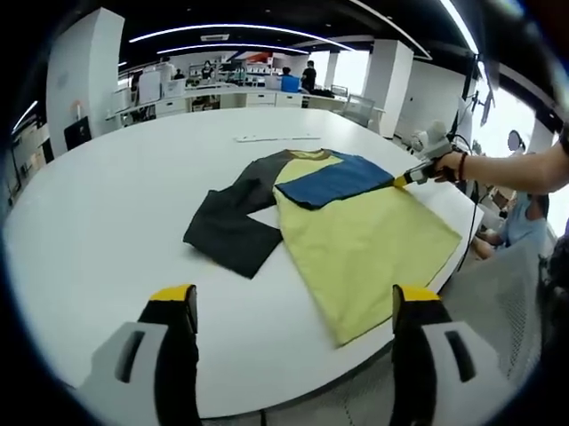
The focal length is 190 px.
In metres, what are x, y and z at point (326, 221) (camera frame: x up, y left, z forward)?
(-0.019, -0.054, 0.295)

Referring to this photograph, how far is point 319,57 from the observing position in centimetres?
488.4

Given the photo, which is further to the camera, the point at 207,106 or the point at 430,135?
the point at 207,106

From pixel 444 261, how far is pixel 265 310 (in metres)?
0.316

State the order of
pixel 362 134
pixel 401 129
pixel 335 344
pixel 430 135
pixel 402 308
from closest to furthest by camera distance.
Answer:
pixel 402 308, pixel 335 344, pixel 430 135, pixel 362 134, pixel 401 129

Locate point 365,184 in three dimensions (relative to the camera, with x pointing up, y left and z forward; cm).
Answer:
(5.7, -16.4, 39.8)

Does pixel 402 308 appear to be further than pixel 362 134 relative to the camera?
No

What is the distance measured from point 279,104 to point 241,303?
2603mm

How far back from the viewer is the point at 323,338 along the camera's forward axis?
0.159 meters

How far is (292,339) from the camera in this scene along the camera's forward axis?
0.156 metres

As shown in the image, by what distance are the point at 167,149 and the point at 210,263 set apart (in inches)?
17.38

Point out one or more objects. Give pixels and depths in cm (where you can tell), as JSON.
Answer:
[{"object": "garment", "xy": [356, 231], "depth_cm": 28.5}, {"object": "dark grey sleeve", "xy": [236, 226], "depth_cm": 25.9}, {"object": "big white round table", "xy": [107, 222]}, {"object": "shirt", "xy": [385, 206], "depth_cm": 35.2}]

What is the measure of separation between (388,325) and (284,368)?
0.128 metres

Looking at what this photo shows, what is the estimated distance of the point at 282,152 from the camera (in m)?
0.484

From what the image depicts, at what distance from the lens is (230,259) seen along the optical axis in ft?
0.718

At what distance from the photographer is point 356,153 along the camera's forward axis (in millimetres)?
573

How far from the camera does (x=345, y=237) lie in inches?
10.73

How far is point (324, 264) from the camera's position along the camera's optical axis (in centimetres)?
23.1
